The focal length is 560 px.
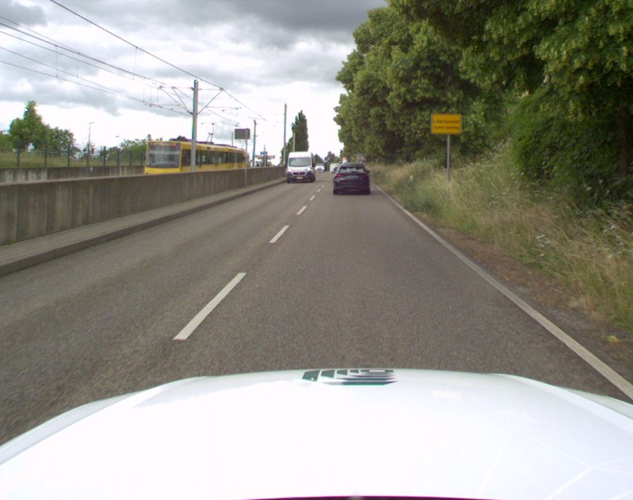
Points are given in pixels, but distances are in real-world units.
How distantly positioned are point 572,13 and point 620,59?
0.92 metres

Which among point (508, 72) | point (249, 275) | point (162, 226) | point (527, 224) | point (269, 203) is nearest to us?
point (249, 275)

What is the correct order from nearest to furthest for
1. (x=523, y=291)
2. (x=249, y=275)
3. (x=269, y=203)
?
(x=523, y=291), (x=249, y=275), (x=269, y=203)

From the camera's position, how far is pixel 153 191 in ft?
56.5

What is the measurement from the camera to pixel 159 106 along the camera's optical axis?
1487 inches

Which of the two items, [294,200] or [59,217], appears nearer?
[59,217]

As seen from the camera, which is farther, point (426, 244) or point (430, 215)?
point (430, 215)

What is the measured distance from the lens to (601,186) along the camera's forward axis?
9.23m

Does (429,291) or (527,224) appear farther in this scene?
(527,224)

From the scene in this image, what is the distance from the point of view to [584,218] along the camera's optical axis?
8.57 metres

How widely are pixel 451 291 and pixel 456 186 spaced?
10.3 meters

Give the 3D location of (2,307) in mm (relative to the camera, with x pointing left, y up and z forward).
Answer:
(3398, -575, 6449)

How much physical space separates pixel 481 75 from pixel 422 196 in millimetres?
8412

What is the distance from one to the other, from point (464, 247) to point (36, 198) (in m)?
8.03

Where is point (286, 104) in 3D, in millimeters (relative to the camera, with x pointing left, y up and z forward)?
(2844, 14352, 54441)

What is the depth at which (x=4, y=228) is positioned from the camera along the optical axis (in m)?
9.93

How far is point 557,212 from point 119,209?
10571 mm

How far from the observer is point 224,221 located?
15.2 m

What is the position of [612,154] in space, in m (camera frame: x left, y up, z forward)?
(-5.14, 1.62, 9.31)

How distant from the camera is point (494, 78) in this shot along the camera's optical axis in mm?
8623

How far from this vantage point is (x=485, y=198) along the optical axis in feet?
50.7

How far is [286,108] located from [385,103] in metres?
32.8

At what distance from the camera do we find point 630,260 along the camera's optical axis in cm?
596
